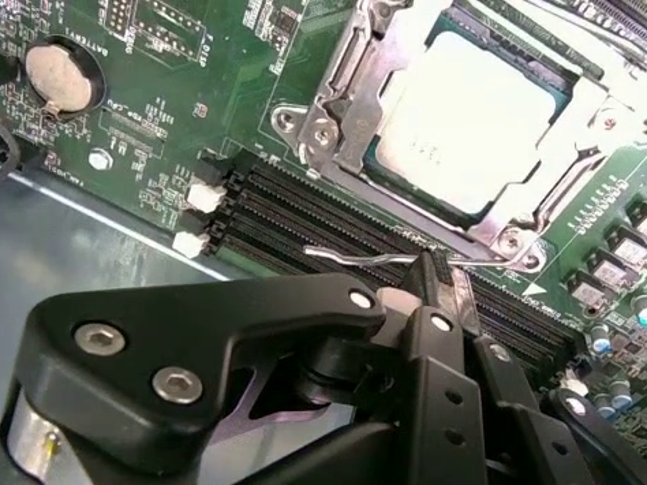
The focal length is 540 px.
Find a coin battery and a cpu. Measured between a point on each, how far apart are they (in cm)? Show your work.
Coin battery: at (64, 75), depth ≈ 16.4 cm
Cpu: at (468, 115), depth ≈ 15.5 cm
Gap in the image plane ≈ 12.4 cm
Depth gap = 16.4 - 15.5 = 0.9 cm
Straight-line distance = sqrt(gap in the image plane^2 + depth gap^2) = sqrt(12.4^2 + 0.9^2) = 12.4 cm
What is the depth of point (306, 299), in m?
0.106
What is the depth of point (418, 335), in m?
0.113
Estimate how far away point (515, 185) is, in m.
0.168
